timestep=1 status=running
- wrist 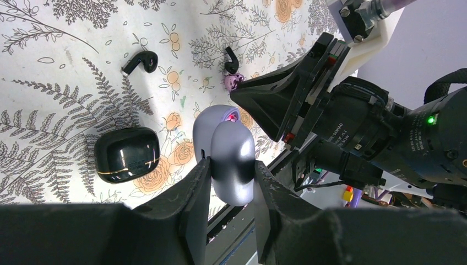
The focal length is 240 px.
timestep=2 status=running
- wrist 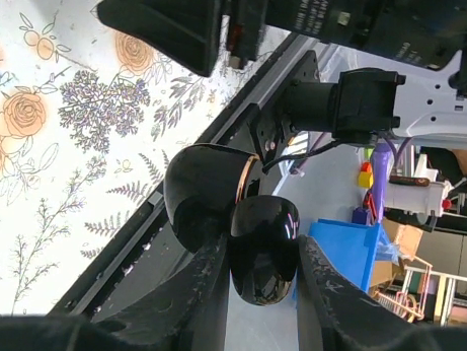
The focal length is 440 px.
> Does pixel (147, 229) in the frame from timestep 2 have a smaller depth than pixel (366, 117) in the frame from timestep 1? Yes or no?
no
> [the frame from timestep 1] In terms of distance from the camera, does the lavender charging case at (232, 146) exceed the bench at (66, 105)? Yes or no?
no
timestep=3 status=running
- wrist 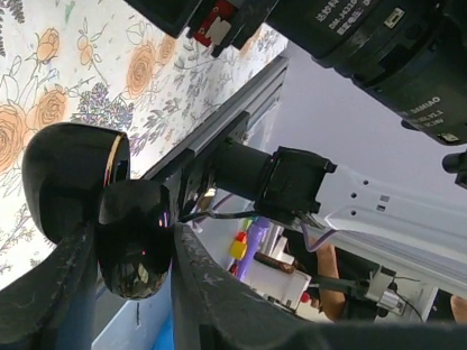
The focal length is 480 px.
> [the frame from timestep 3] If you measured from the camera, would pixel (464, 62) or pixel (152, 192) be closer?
pixel (152, 192)
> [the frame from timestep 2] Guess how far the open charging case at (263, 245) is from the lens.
approx. 4.9 inches
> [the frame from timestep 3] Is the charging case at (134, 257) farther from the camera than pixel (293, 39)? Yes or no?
no
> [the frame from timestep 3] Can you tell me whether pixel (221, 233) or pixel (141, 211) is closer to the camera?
pixel (141, 211)
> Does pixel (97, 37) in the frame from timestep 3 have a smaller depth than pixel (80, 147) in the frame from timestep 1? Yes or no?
no
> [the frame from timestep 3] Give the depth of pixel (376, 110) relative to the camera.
approx. 33.9 inches
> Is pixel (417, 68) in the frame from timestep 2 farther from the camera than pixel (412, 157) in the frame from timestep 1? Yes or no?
yes
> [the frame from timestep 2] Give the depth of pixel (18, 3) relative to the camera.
approx. 10.3 inches
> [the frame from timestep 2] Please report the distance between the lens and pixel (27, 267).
approx. 11.1 inches
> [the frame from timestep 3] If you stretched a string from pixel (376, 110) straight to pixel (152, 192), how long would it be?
approx. 30.9 inches
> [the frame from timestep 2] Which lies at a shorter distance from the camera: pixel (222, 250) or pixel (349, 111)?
pixel (222, 250)
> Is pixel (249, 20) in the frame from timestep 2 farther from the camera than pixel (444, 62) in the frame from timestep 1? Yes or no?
no
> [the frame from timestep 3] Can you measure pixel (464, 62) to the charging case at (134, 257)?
approx. 6.1 inches
